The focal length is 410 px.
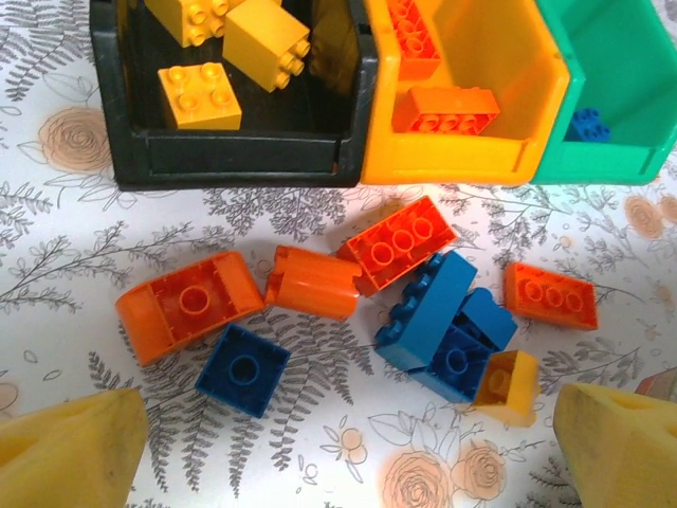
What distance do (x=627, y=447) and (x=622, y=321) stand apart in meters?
0.268

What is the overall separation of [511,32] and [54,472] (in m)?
0.306

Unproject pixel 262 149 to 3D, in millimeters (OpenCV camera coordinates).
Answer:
(-39, -51, 201)

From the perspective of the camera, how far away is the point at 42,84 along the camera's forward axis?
0.720 feet

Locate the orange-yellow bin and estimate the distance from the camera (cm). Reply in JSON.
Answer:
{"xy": [444, 159], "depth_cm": 23.7}

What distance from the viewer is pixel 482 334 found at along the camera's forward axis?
223 mm

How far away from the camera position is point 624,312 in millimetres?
295

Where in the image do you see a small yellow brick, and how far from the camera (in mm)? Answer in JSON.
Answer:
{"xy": [506, 383], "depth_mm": 216}

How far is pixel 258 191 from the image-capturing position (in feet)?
0.781

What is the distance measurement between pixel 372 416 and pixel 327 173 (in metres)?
0.130

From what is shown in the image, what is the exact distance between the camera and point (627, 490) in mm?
71

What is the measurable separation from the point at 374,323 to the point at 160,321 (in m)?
0.112

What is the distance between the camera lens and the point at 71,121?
0.714ft

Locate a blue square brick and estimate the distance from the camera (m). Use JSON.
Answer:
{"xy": [243, 368], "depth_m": 0.185}

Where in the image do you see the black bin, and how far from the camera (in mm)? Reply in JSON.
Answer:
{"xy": [243, 159], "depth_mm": 200}

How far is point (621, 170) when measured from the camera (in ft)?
0.963

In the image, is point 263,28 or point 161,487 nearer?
point 161,487

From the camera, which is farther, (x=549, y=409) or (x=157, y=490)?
(x=549, y=409)

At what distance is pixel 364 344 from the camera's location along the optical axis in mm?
226

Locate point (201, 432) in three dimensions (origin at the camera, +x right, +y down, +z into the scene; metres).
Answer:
(-0.065, 0.081, 0.188)

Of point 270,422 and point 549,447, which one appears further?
point 549,447

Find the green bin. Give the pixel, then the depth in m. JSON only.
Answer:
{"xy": [614, 159], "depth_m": 0.286}

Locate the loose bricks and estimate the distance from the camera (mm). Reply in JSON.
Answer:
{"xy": [400, 241], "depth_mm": 238}
